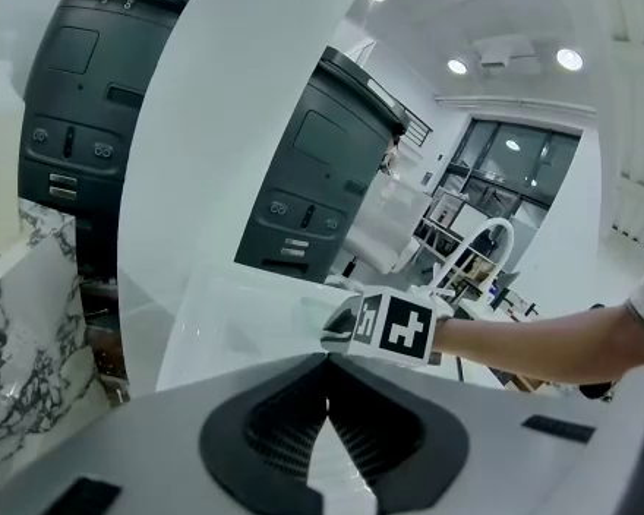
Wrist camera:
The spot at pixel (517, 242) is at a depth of 398 centimeters.
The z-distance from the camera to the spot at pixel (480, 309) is 106 centimeters.
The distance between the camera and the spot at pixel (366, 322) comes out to 22 centimeters.
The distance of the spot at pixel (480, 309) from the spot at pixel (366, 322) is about 120 centimeters.
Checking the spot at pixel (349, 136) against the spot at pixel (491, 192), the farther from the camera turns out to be the spot at pixel (491, 192).
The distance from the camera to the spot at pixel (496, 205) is 454 centimeters.
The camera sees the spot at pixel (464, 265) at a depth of 241 centimeters.
